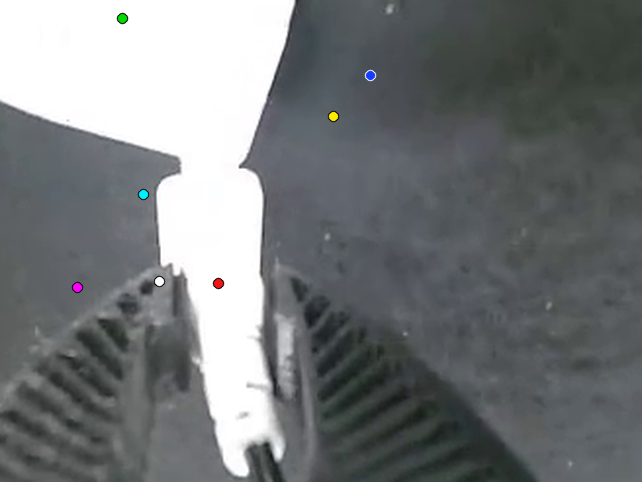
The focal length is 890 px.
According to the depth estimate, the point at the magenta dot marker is 0.188 m from the camera.
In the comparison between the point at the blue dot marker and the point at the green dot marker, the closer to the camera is the point at the green dot marker.
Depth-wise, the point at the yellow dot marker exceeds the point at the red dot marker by 0.032 m.
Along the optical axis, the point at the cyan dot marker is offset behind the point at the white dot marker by 0.047 m.
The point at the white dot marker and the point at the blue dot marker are 0.055 m apart.
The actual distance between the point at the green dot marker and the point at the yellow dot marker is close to 0.048 m.
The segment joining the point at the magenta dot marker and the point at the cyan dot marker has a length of 0.030 m.
